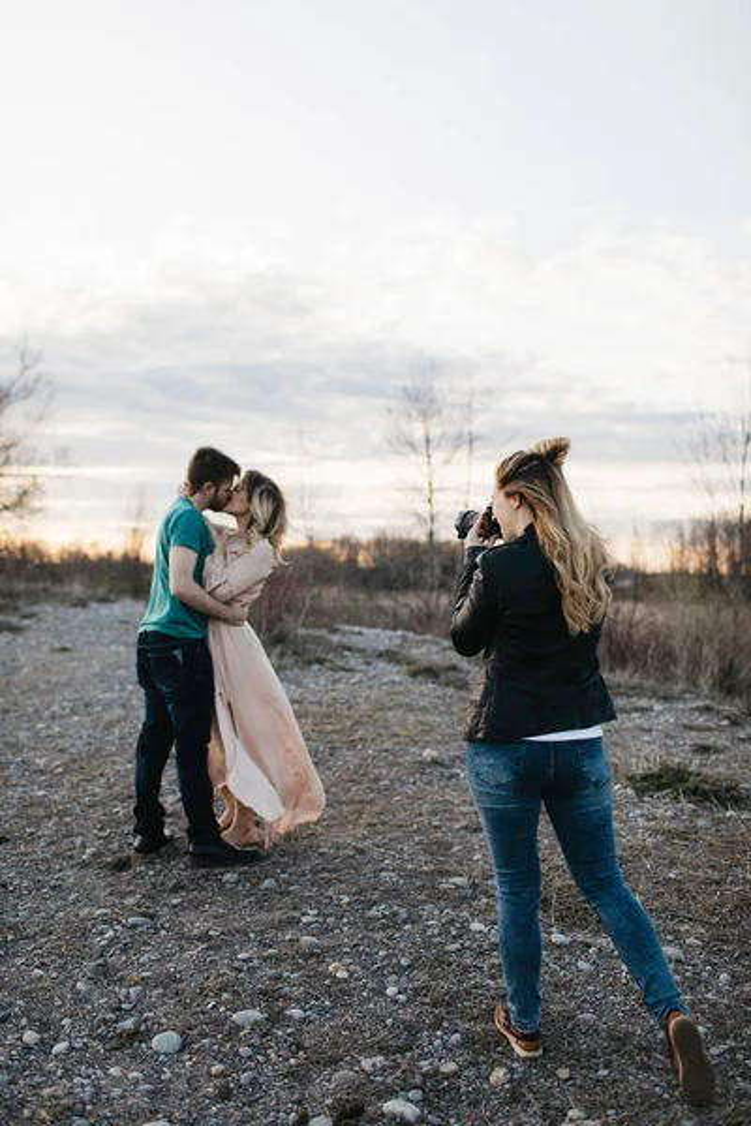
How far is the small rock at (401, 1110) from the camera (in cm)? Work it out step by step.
Edges: (383, 1104), (421, 1119)
Real size ≈ 13.8 cm
Size in pixels = √((421 - 383)² + (1119 - 1104)²) = 41 px
Focal length ≈ 1040 px
Distance from the camera = focal length · real size / size in pixels = 1040 · 13.8 / 41 = 350.0 cm
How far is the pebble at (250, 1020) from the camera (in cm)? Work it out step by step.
Edges: (234, 1024), (264, 1014)
Real size ≈ 12.7 cm
Size in pixels = √((264 - 234)² + (1024 - 1014)²) = 32 px
Distance from the camera = focal length · real size / size in pixels = 1040 · 12.7 / 32 = 412.8 cm
